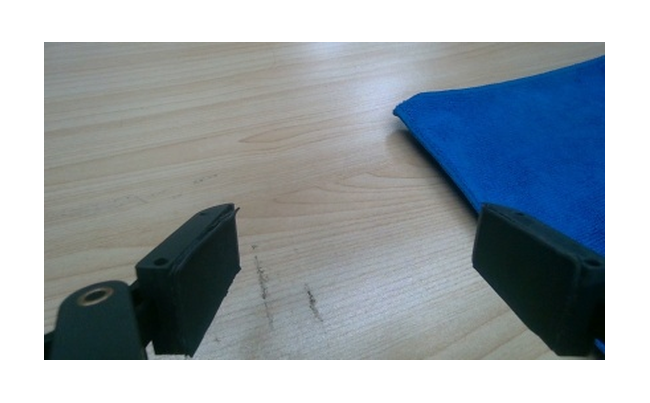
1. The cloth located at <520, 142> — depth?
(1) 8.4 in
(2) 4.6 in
1
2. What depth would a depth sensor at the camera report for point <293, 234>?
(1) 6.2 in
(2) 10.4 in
1
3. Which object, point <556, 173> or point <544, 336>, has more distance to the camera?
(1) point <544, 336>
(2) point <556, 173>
2
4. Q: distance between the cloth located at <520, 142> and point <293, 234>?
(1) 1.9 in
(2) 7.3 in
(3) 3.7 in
2
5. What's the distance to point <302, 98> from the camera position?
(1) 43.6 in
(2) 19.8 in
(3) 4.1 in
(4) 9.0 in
4
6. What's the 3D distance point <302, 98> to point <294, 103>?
0.4 in
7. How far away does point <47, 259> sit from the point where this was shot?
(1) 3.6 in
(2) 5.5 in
2
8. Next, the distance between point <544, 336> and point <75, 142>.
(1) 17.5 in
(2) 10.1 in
2
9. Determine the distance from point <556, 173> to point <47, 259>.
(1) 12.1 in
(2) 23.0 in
1
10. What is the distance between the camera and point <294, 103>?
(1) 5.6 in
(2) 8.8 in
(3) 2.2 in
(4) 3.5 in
2
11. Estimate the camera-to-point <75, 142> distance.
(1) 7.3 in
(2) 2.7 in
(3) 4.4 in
1
